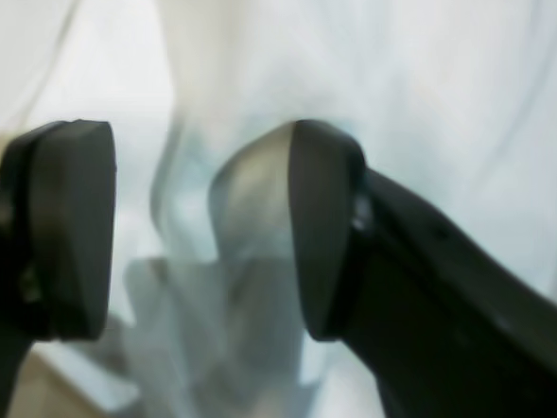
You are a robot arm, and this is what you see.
Find the depth of the spot at pixel (135, 176). Give it in cm. Leave out the unit. 12.9
Find the depth of the spot at pixel (509, 30). Give it in cm. Leave out the unit. 17.2
Find the depth of the spot at pixel (163, 251). Give it in cm. Leave out the unit. 14.6
Find the depth of the spot at pixel (101, 9). Give it in cm. Leave out the unit. 13.0
Find the depth of the spot at pixel (500, 343). Give it in cm. Leave out the unit. 6.0
Find the depth of the spot at pixel (477, 398). Give it in cm. Leave out the unit. 6.5
